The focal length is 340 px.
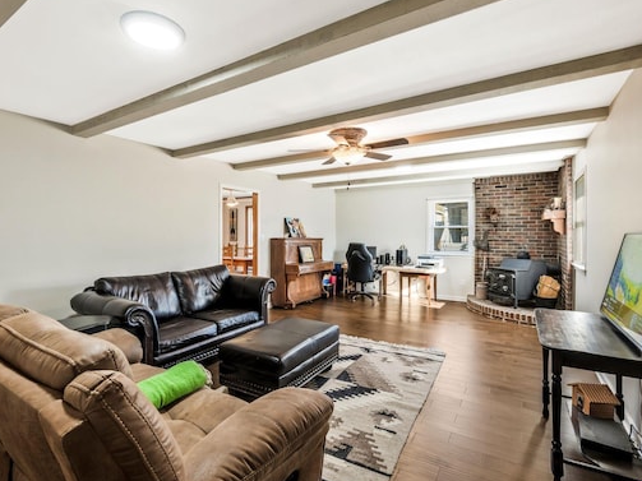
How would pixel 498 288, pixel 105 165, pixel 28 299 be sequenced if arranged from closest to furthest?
pixel 28 299, pixel 105 165, pixel 498 288

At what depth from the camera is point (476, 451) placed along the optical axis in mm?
2102

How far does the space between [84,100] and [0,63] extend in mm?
592

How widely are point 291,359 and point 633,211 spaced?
2.48 metres

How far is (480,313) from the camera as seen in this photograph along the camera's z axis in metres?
5.59

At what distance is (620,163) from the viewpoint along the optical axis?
2.55 meters

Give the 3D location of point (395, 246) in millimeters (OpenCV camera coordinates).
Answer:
(1549, 133, 7273)

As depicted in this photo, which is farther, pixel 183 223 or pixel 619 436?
pixel 183 223

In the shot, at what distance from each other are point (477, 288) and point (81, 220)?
588 cm

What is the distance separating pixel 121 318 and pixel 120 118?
166 centimetres

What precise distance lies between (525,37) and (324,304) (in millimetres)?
5085

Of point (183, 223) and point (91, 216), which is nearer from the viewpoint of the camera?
point (91, 216)

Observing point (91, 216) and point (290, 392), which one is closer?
point (290, 392)

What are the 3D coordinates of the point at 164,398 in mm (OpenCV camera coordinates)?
(-796, 798, 1688)

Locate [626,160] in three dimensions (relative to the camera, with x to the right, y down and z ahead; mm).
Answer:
(2104, -558, 2439)

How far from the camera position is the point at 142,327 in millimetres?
2699

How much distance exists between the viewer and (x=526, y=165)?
525 cm

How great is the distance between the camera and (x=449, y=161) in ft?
15.0

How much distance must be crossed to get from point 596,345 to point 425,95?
191 cm

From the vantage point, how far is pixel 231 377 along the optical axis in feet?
8.60

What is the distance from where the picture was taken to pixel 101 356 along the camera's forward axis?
0.92m

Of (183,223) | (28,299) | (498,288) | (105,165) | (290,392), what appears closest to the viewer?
(290,392)

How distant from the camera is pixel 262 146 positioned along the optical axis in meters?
4.08
